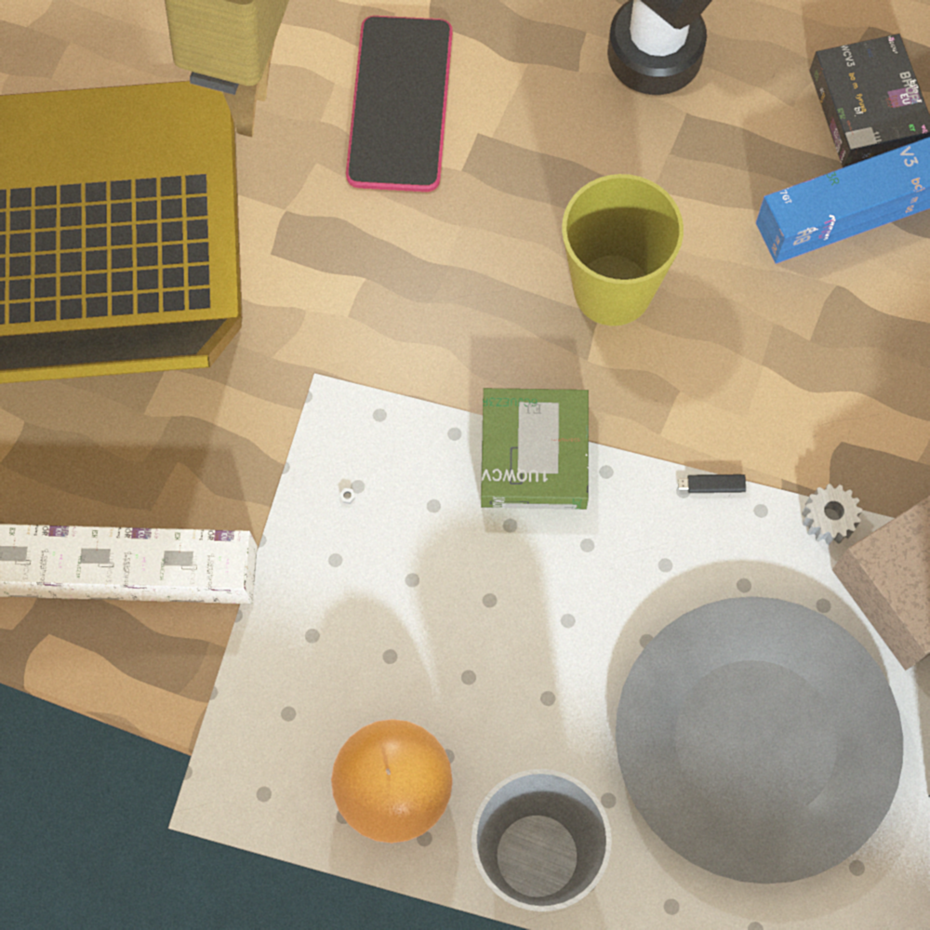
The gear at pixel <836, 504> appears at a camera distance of 116.6 centimetres.
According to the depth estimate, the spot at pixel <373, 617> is 116.0 centimetres from the camera.
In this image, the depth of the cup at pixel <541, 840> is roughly 110.6 centimetres.
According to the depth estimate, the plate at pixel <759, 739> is 112.4 centimetres from the camera.
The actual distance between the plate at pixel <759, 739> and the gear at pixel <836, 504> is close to 17.5 centimetres.
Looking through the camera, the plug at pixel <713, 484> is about 117.9 centimetres away.
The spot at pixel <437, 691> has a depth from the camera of 114.2 centimetres.
